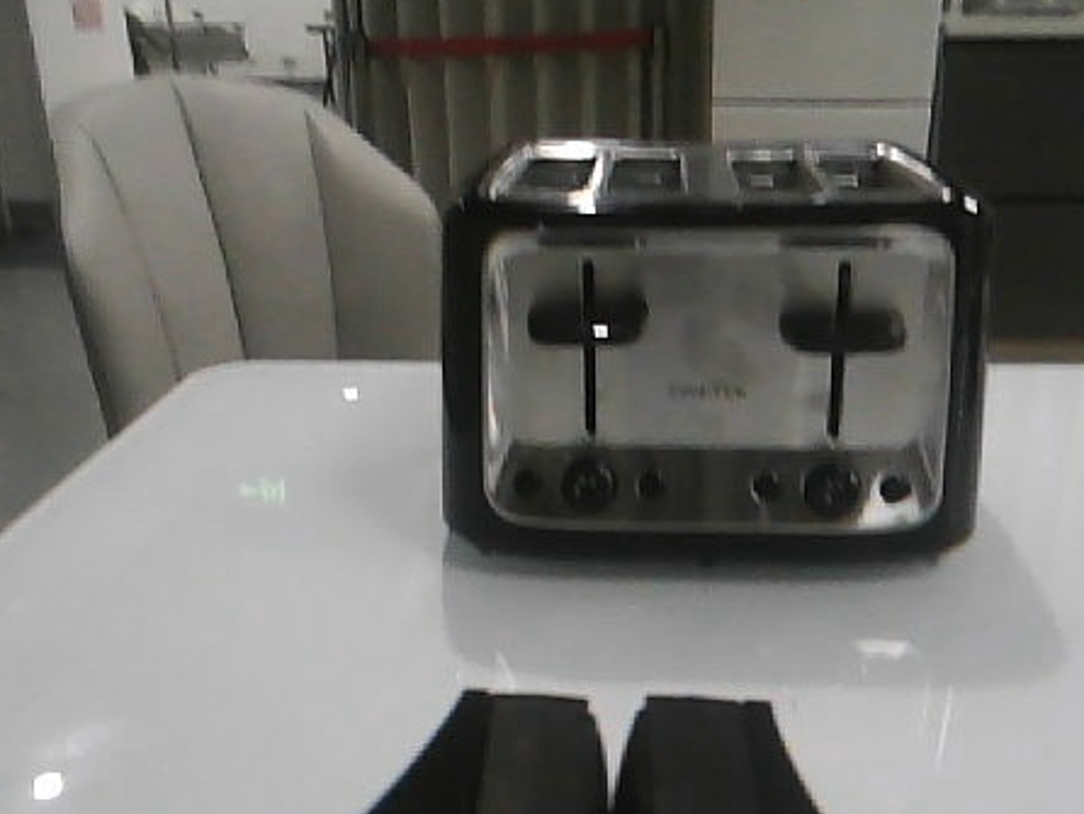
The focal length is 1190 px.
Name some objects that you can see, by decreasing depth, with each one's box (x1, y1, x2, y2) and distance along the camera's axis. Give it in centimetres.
1. beige upholstered chair: [53, 75, 440, 433]; 144.1 cm
2. silver and black toaster: [442, 141, 987, 549]; 55.0 cm

